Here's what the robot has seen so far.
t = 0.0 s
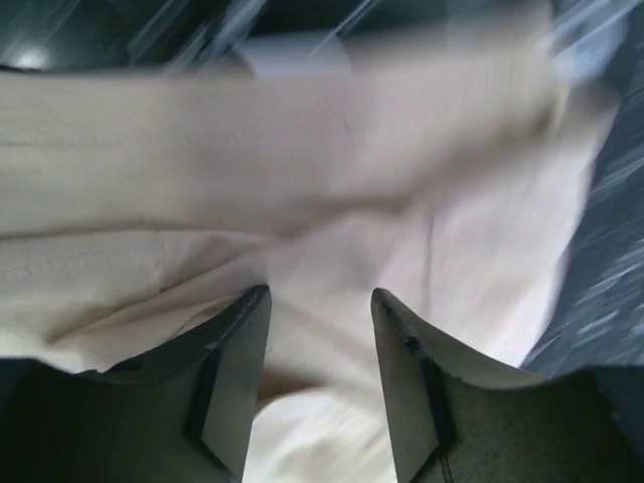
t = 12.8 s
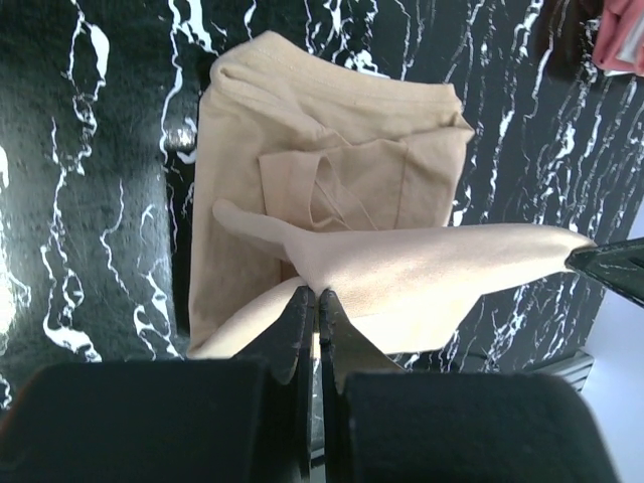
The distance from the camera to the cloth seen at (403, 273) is 0.176 metres.
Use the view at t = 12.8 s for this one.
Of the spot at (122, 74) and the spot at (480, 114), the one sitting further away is the spot at (480, 114).
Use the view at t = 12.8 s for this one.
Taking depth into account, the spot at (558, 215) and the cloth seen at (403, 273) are 0.445 metres apart.
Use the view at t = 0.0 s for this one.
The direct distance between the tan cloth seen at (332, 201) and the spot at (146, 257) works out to 0.066 metres.
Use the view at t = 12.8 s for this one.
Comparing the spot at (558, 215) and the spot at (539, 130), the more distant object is the spot at (558, 215).
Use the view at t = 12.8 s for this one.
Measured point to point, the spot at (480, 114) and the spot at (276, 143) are 0.223 metres apart.
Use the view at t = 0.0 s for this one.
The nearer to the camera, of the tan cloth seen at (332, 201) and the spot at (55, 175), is the spot at (55, 175).
